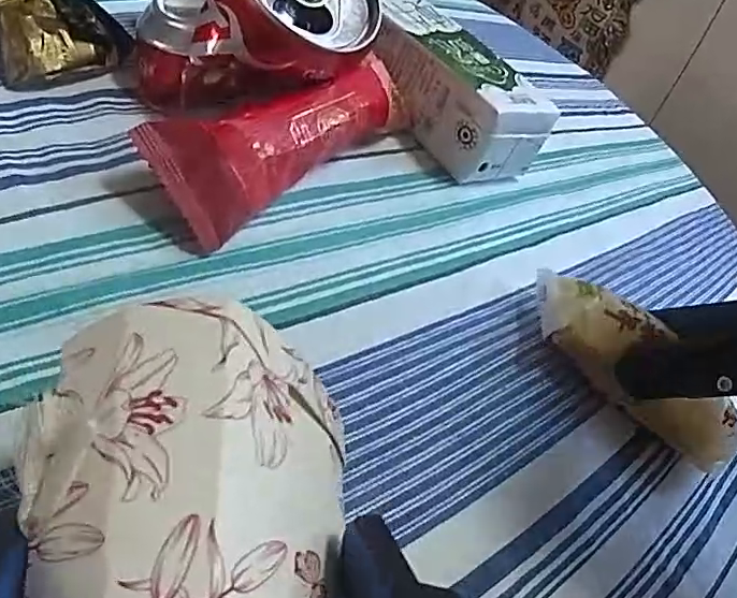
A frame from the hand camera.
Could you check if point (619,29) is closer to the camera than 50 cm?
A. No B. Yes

A

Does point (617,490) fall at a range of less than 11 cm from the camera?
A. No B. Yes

A

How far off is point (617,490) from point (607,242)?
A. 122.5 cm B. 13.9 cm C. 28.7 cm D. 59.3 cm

B

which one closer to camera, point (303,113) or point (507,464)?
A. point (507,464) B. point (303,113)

A

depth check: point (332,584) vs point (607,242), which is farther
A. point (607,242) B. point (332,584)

A

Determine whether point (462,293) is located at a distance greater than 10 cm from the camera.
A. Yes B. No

A

